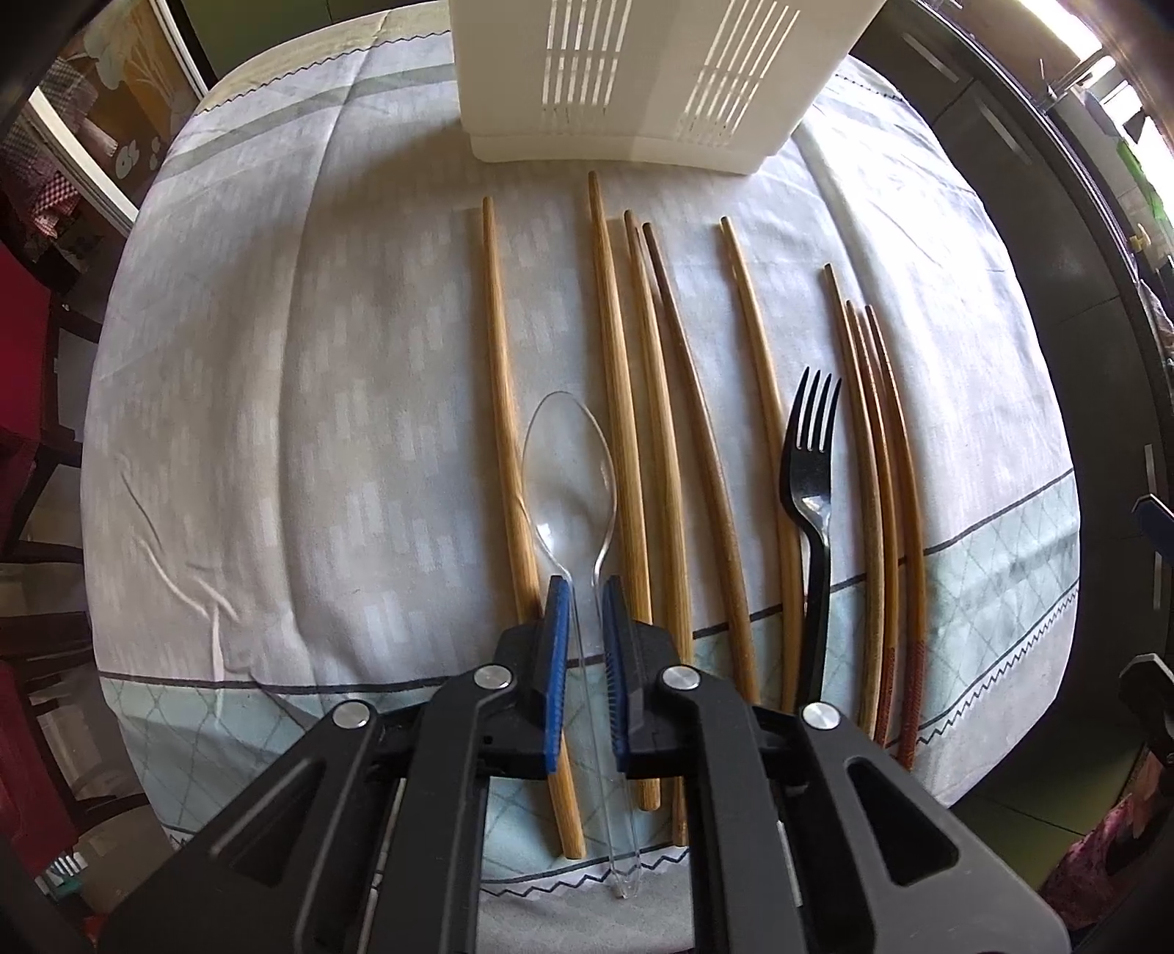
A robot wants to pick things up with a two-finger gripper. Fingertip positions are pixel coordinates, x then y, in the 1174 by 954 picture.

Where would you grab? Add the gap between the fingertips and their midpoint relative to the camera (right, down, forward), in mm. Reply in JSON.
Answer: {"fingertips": [[757, 497], [842, 511]], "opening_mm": 37, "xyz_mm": [76, 8, 144]}

